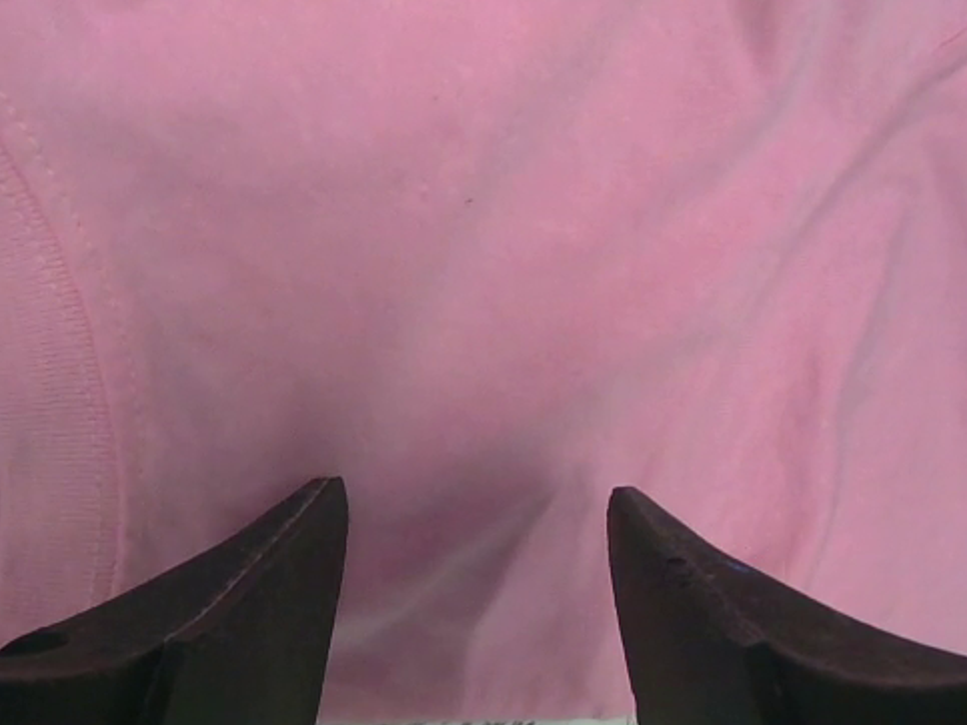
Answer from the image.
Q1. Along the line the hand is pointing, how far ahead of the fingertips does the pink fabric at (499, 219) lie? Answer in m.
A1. 0.035 m.

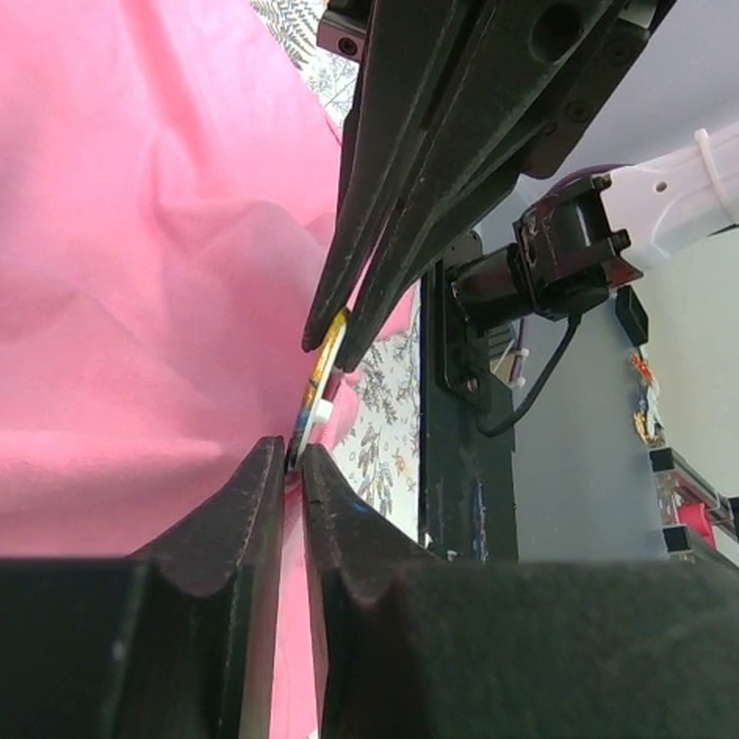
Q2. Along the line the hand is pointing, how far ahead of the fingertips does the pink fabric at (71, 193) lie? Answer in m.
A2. 0.173 m.

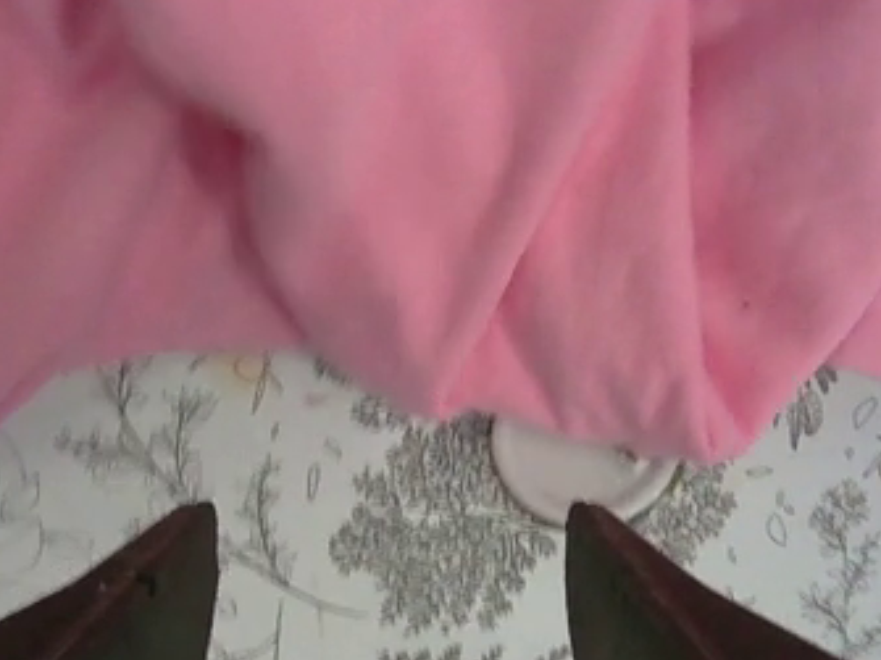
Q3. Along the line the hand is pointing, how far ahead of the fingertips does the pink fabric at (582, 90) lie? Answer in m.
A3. 0.083 m.

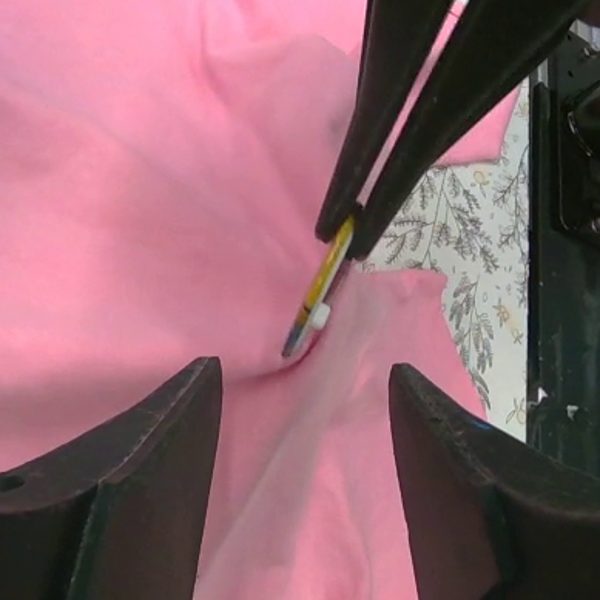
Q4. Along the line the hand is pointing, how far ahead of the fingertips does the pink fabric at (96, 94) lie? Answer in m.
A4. 0.183 m.

